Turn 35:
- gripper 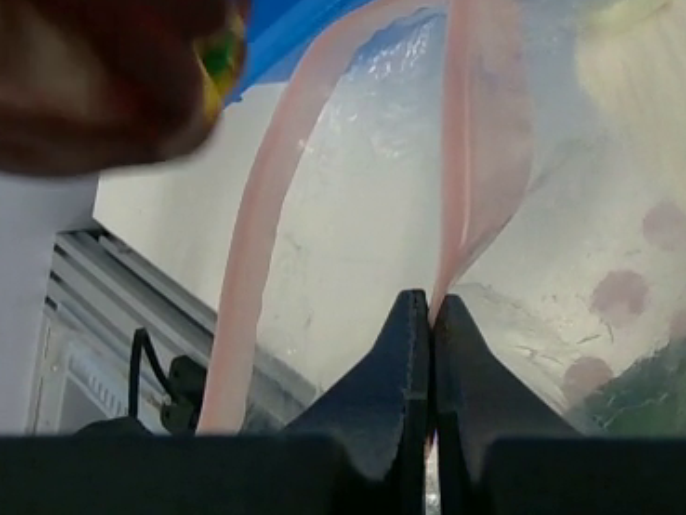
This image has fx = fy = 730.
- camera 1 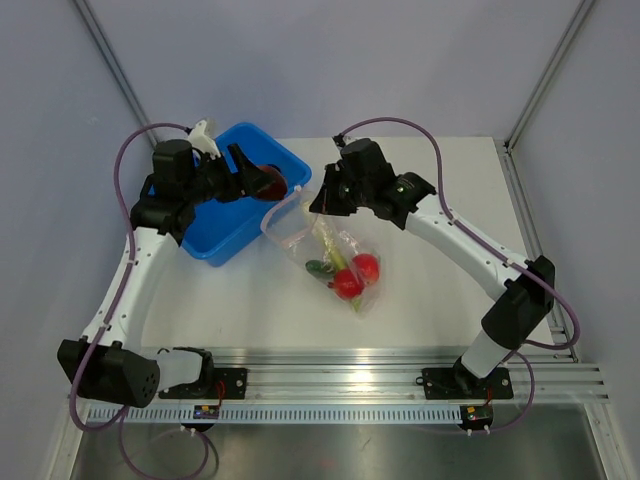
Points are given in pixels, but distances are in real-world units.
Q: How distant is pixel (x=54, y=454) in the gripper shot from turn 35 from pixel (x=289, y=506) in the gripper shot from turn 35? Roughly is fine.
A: About 1 centimetre apart.
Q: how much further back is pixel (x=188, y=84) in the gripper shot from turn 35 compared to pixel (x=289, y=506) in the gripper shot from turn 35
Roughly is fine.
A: Pixel (x=188, y=84) in the gripper shot from turn 35 sits 13 centimetres further back.
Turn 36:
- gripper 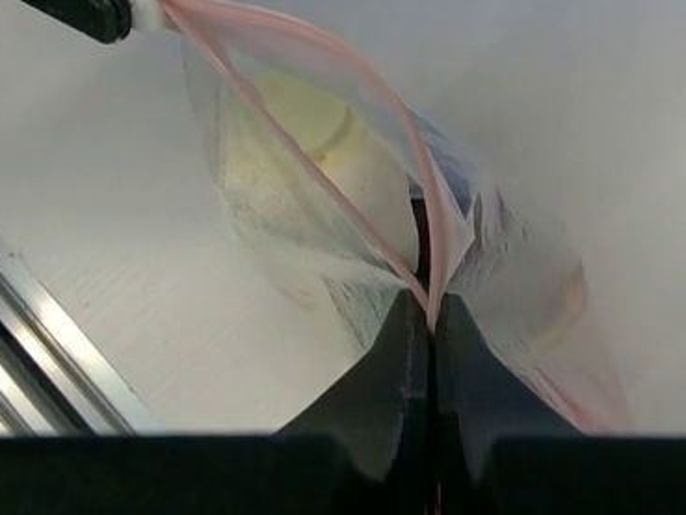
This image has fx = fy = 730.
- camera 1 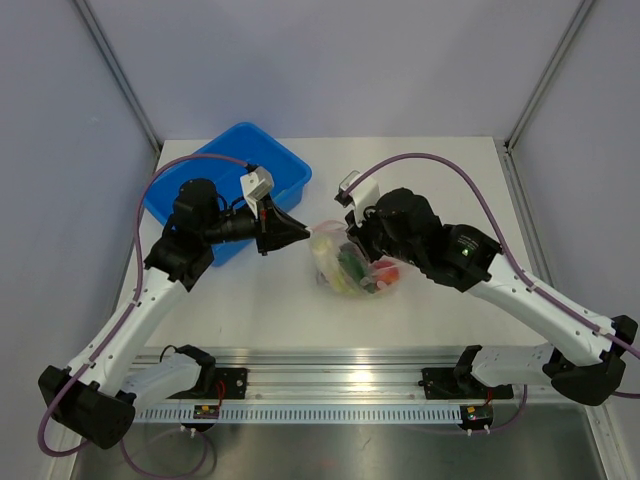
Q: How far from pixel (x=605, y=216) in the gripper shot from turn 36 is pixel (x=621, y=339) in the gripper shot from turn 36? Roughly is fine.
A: Estimated: 8 centimetres.
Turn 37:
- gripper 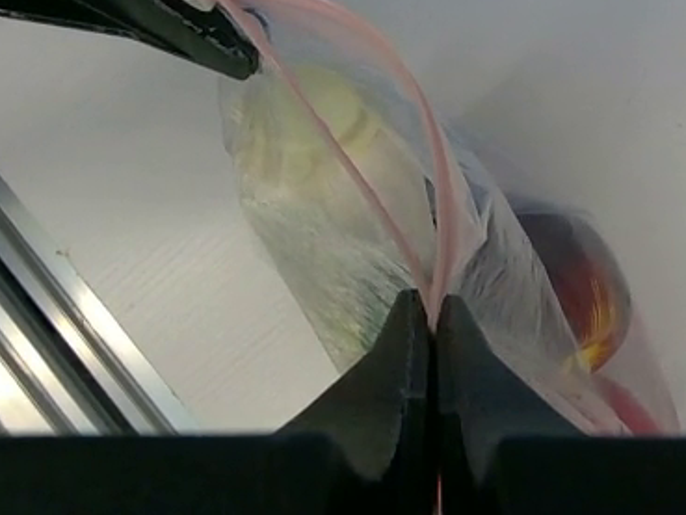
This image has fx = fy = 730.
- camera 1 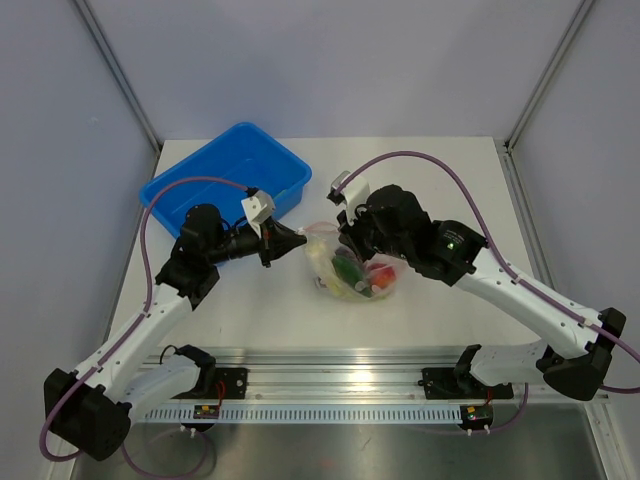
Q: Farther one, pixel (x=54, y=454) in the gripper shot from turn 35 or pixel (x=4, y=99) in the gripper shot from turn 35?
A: I think pixel (x=4, y=99) in the gripper shot from turn 35.
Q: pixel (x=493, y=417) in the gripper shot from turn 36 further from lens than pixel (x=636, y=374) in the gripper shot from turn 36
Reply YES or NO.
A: NO
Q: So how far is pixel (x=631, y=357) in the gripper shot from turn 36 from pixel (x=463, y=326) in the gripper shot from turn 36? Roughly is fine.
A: About 35 centimetres, straight-line.
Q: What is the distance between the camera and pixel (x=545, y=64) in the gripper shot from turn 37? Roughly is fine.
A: Estimated at 43 centimetres.
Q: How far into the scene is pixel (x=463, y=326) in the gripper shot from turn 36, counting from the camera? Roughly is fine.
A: It's 12 centimetres away.
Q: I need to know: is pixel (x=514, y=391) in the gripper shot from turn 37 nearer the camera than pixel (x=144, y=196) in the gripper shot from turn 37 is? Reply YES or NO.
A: YES
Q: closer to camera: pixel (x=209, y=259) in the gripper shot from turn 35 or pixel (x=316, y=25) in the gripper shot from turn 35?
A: That would be pixel (x=316, y=25) in the gripper shot from turn 35.
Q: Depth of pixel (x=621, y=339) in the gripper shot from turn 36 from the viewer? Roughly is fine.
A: Roughly 44 centimetres from the viewpoint.
